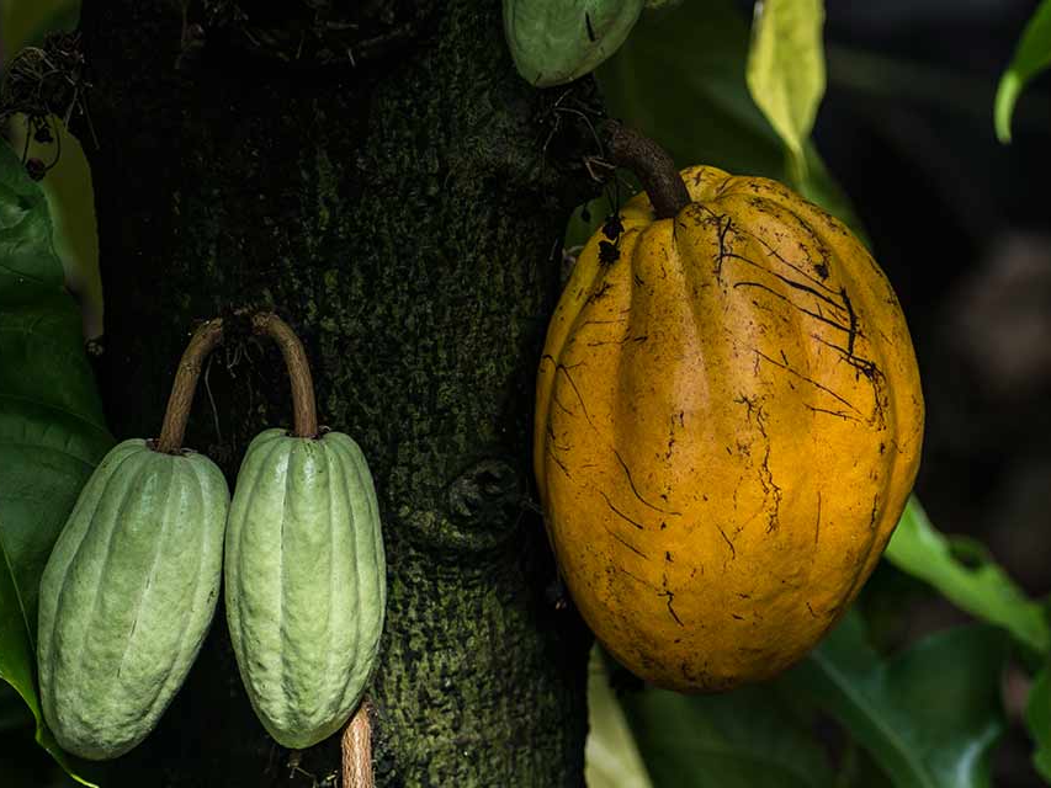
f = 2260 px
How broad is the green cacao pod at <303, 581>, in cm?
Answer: 4.8cm
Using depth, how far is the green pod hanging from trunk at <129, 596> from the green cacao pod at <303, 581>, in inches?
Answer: 2.1in
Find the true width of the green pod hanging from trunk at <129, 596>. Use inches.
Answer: 2.1in
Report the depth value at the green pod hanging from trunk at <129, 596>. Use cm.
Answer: 67.8cm
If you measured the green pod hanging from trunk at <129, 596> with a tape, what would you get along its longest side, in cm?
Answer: 9.6cm
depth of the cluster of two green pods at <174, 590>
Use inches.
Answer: 26.8in
